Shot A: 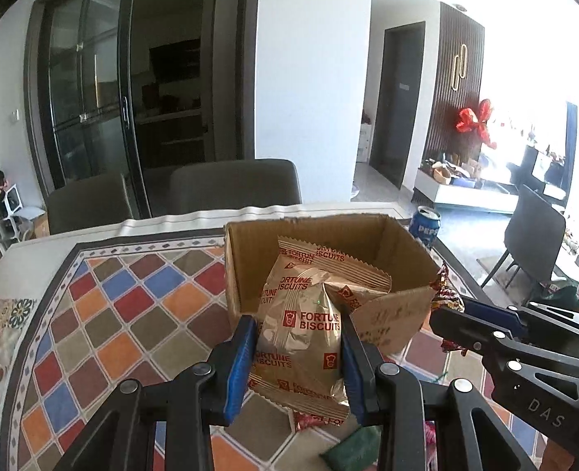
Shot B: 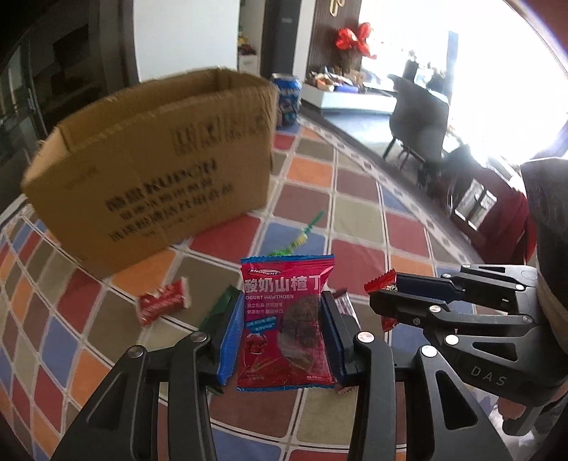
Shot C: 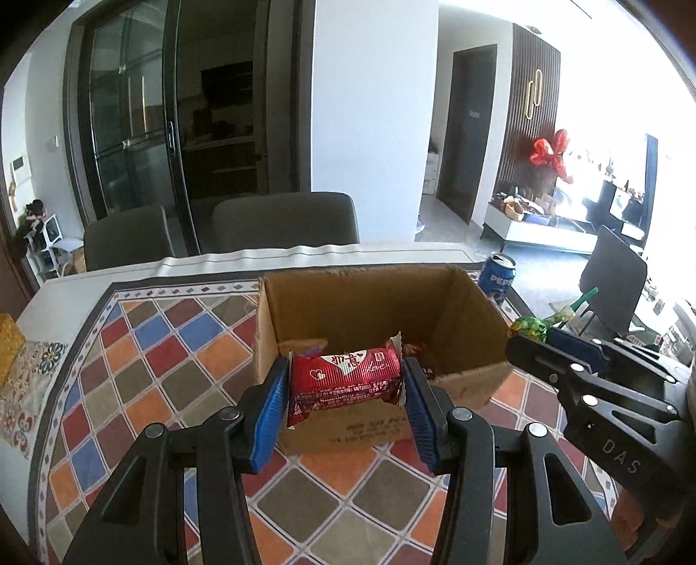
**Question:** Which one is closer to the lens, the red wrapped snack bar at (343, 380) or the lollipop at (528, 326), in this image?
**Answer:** the red wrapped snack bar

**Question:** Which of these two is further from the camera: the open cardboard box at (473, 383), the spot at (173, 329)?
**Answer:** the spot at (173, 329)

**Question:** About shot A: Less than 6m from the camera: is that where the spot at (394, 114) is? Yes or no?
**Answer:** yes

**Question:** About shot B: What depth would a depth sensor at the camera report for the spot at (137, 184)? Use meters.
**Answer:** 0.14m

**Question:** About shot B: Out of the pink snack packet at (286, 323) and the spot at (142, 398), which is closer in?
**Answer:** the spot at (142, 398)

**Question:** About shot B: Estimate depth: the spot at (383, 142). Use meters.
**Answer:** 2.01m

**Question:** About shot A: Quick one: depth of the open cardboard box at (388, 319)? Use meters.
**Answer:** 0.24m

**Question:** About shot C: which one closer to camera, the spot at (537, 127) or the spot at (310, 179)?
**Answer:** the spot at (310, 179)

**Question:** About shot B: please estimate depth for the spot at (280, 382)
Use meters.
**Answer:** 0.10m

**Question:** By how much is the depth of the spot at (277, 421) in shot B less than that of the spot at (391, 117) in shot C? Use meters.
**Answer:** 0.93m

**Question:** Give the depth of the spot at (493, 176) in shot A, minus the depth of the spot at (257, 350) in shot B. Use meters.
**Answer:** 2.24m

